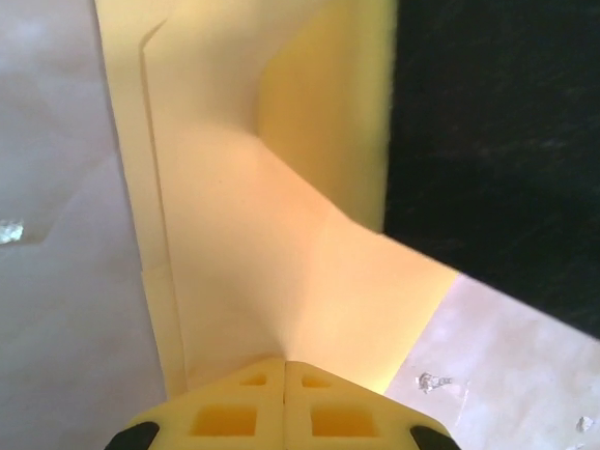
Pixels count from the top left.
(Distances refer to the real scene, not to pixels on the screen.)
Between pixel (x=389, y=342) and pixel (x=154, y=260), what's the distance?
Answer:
6.4 cm
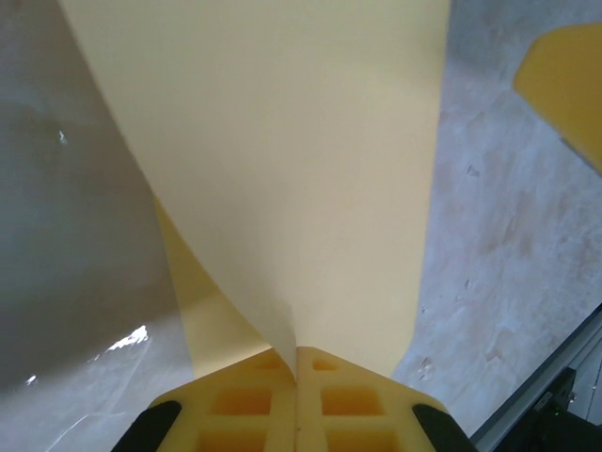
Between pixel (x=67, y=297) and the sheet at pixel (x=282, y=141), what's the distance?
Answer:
7.4 cm
